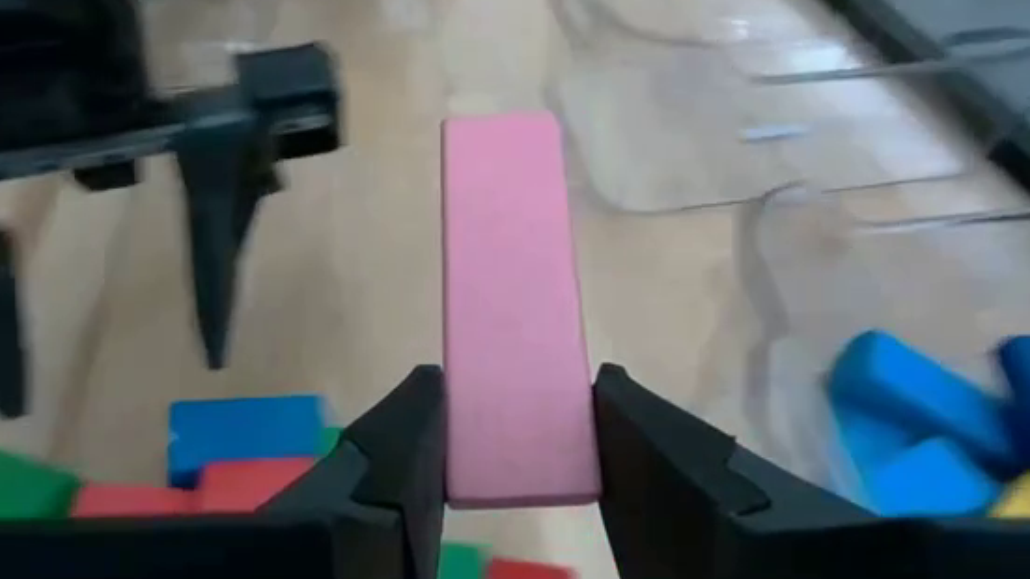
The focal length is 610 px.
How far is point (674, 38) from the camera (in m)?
0.449
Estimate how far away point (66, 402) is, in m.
0.265
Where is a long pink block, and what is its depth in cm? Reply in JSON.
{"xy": [508, 305], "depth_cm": 10.7}
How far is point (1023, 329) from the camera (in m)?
0.282
